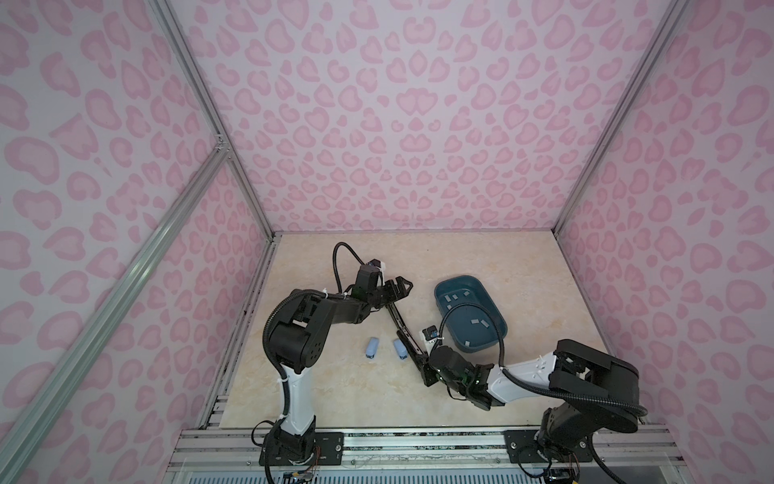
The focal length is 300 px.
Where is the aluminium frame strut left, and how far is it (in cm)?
(100, 303), 56.7 cm
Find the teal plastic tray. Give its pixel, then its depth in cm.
(469, 326), 96.0 cm
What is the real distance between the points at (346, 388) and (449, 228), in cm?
73.7
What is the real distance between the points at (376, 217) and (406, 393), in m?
0.666
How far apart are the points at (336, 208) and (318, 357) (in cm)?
72.5
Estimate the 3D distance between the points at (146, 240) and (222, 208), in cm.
32.1
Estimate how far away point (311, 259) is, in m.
1.161
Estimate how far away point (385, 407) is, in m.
0.816
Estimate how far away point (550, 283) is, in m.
1.072
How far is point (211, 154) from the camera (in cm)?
89.8
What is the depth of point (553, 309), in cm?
100.8
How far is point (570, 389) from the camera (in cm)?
45.3
